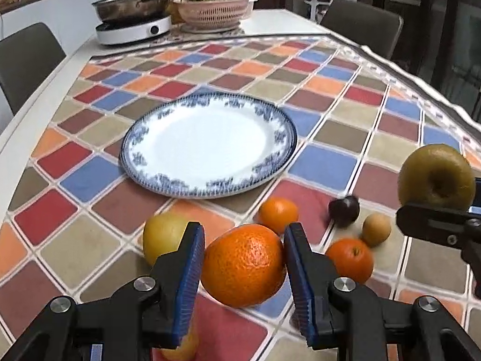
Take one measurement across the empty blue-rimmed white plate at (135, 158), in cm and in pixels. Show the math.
Physical size ≈ 21.5 cm
Edge pixels: (121, 144), (297, 144)
Apparent size = 297 - 121 = 176 px
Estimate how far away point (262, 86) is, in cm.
49.2
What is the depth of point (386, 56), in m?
0.70
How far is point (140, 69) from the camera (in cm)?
58.3
